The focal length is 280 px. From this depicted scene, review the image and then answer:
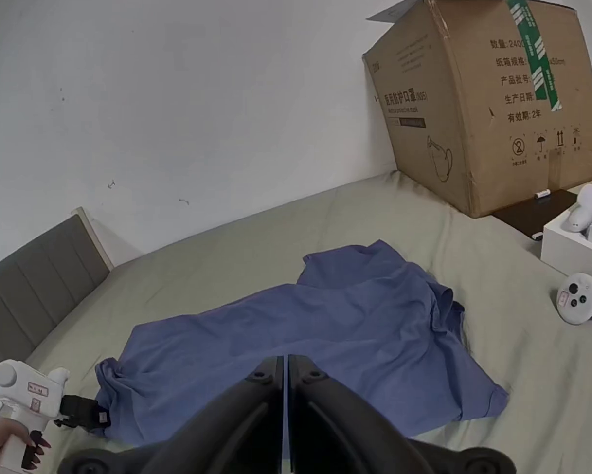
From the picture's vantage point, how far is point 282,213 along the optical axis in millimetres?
1033

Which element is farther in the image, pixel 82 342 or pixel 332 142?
pixel 332 142

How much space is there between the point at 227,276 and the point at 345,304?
14.14 inches

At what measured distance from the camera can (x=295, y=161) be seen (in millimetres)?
1107

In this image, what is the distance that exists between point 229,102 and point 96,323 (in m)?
0.95

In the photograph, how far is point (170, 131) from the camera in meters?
1.05

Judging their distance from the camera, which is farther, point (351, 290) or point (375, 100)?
point (375, 100)

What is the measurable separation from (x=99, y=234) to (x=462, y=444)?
1620 millimetres

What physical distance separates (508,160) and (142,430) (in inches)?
34.09

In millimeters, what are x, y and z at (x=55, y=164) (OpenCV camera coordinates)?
(-1278, -402, 1072)

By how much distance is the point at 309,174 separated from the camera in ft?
3.70

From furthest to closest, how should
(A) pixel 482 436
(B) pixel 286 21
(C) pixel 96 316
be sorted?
(B) pixel 286 21, (C) pixel 96 316, (A) pixel 482 436

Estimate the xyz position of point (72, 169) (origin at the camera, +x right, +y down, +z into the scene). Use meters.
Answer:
(-1.146, -0.361, 1.090)

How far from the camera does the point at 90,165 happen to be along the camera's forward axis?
1.09m

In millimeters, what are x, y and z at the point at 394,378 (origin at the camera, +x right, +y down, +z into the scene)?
(120, 168, 291)

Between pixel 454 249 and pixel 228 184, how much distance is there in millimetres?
926

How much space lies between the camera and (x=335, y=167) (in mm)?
1114

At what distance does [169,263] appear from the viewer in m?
0.97

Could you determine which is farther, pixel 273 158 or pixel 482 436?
pixel 273 158

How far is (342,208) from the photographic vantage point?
0.87m

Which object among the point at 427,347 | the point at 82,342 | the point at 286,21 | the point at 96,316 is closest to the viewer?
the point at 427,347

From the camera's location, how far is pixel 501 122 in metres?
0.46

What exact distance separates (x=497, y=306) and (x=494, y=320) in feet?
0.10
